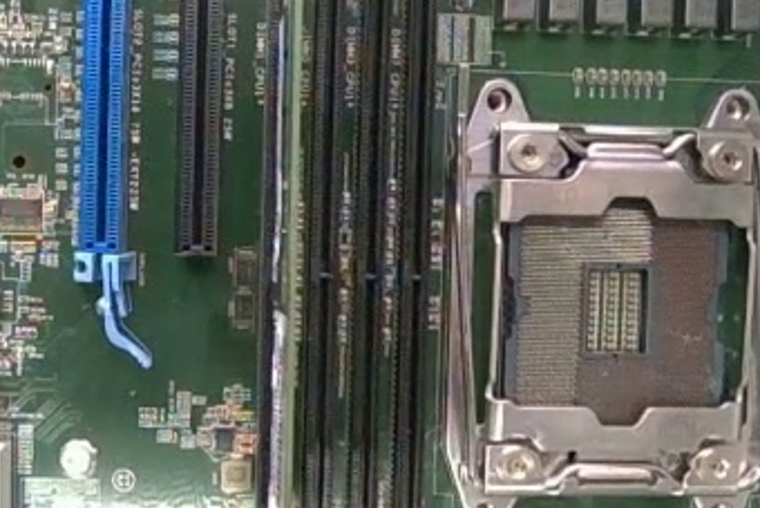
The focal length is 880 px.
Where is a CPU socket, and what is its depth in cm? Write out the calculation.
Pixel: (618, 356)
Edges: (622, 128), (622, 495)
Size in pixels = 495 - 128 = 367 px
Physical size ~ 8.3 cm
Distance = focal length * physical size / size in pixels = 880 * 8.3 / 367 = 19.9 cm
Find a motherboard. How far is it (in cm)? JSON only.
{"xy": [153, 137], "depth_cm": 19.7}
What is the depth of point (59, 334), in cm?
19.8
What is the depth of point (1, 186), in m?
0.196
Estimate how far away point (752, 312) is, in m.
0.200
